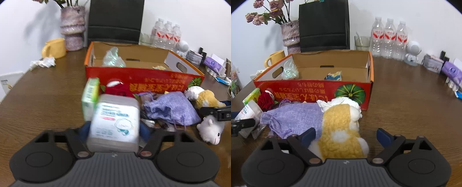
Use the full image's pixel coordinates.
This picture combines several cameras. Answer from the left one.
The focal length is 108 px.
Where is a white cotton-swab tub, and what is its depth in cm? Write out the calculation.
Position in the image: (115, 120)
Opposite edges: (91, 122), (139, 125)
Apparent size = sqrt((139 - 91)^2 + (125 - 122)^2) = 48 px
Real size ≈ 5.8 cm
Depth = focal length * real size / apparent size = 108 * 5.8 / 48 = 13.0 cm
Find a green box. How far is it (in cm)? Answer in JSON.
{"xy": [90, 93], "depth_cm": 15.7}
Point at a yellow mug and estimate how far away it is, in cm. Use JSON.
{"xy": [54, 48], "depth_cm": 36.7}
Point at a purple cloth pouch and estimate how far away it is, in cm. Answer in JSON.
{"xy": [170, 109], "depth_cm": 15.4}
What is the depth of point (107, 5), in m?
0.35
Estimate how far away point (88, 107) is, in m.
0.15
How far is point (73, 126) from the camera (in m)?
0.17
